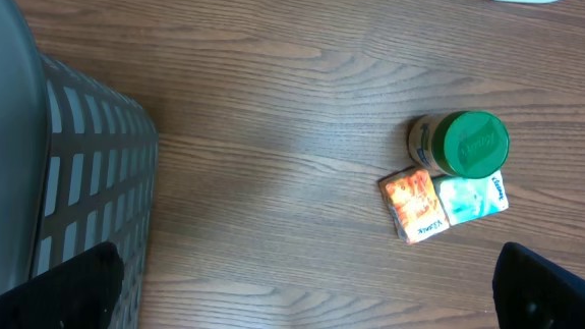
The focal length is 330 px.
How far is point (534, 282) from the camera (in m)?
0.078
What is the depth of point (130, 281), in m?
0.299
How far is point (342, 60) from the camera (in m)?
0.383
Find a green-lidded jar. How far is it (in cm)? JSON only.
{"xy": [459, 141], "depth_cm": 30.9}
